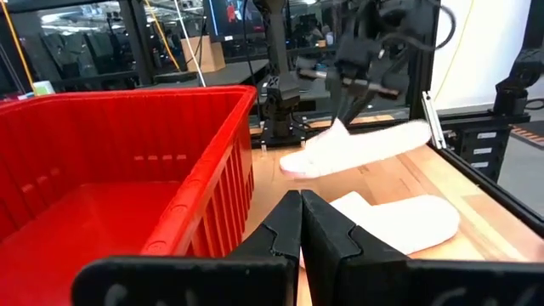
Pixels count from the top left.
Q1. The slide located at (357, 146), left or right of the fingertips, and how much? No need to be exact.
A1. 12 cm right

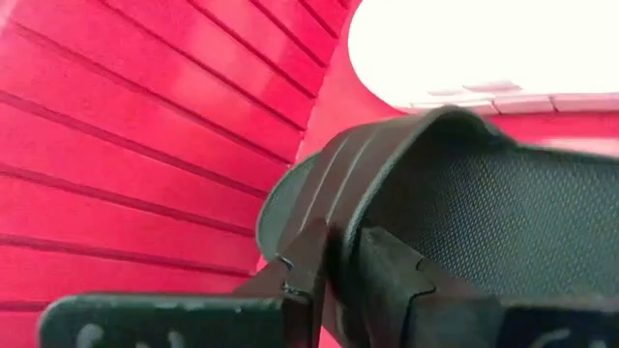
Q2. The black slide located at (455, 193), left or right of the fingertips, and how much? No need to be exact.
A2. 5 cm right

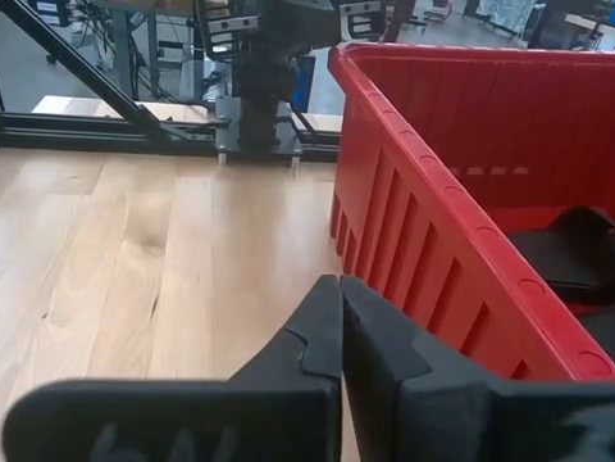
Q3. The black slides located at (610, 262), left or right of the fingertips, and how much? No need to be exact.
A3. 29 cm right

